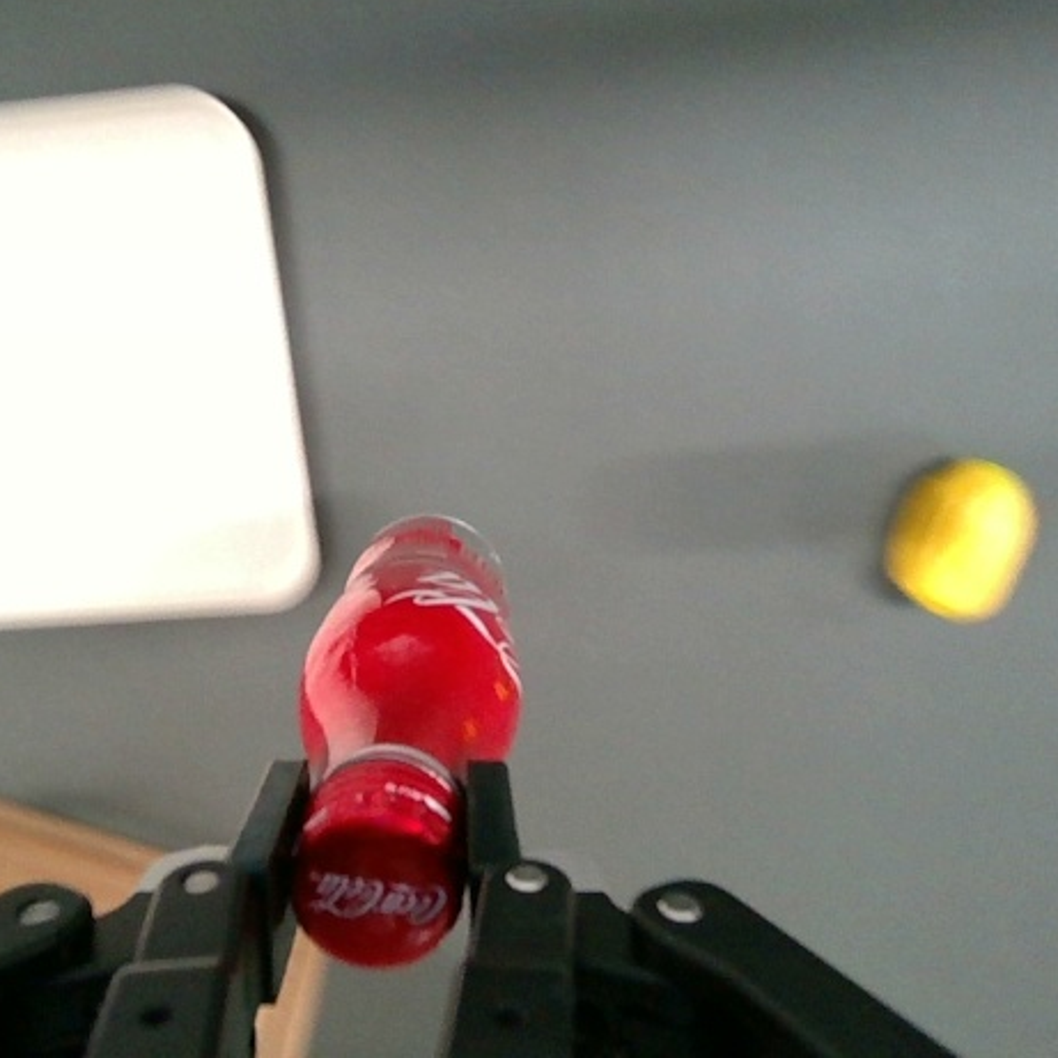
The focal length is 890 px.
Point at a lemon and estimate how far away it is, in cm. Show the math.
Pixel: (962, 535)
Opposite edges: (925, 609), (991, 462)
Apparent size = √((991 − 925)² + (609 − 462)²) = 161 px
Actual size ≈ 8.0 cm
Depth = focal length × actual size ÷ apparent size = 890 × 8.0 ÷ 161 = 44.2 cm
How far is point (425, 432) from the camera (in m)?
0.469
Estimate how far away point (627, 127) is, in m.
0.417
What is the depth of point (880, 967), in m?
0.579
